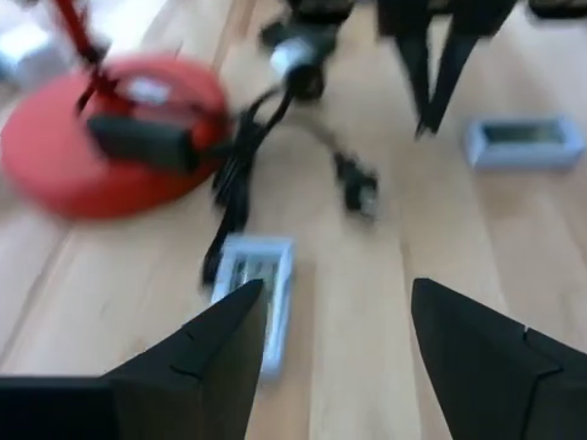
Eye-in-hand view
* **depth to the point at (393, 389) (millimeters):** 161
* **camera-to-point at (60, 176) distance (millimeters):** 224
* **the point at (64, 70) distance from the point at (9, 130) (millimeters):** 114
* **the point at (213, 339) observed depth (millimeters):** 70
* **line length the point at (213, 339) to the point at (316, 326) (millimeters):** 118
* **depth to the point at (316, 326) (millimeters):** 182
* **more remote of the point at (43, 350) and the point at (64, 70):** point at (64, 70)
* **the point at (9, 130) depth from viewpoint (millimeters):** 254
